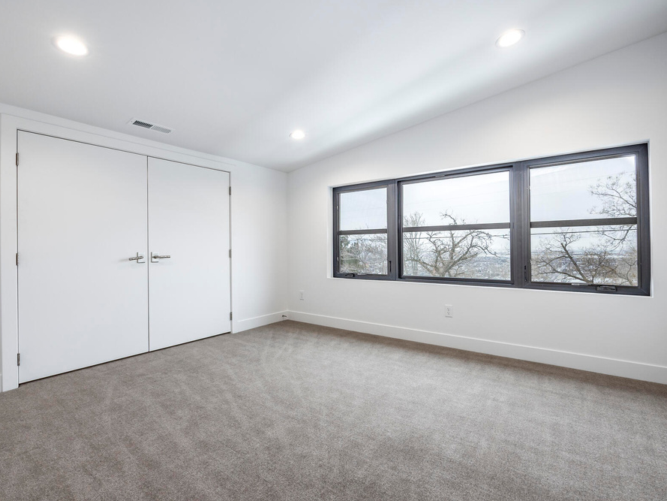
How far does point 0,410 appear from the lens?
7.84 feet

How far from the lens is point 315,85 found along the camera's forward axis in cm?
277

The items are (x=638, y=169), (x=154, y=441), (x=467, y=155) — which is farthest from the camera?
(x=467, y=155)

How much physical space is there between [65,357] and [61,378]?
0.63 feet

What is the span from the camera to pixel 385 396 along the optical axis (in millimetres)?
2447

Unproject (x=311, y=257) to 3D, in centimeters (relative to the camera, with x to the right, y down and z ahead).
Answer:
(-32, 10, 487)

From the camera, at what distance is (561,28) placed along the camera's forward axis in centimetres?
233

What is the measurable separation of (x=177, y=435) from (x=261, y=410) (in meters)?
0.52

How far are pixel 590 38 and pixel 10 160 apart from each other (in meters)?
4.82

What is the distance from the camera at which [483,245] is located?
11.5 ft

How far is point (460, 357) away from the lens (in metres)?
3.23

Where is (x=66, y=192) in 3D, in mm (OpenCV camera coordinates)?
(-2458, -535, 3058)

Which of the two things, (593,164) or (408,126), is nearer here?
(593,164)

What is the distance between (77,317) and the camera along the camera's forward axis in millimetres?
3102

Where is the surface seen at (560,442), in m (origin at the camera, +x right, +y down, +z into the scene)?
(1.31, 1.10, 1.80)

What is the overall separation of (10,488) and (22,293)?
1799 mm

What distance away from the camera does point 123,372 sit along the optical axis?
3024 millimetres

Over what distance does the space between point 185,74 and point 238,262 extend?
2507mm

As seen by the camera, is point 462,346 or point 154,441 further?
point 462,346

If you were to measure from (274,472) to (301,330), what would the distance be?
2.78m

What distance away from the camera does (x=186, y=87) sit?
8.65 ft

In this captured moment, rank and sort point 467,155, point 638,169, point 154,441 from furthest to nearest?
1. point 467,155
2. point 638,169
3. point 154,441

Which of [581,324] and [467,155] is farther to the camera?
[467,155]
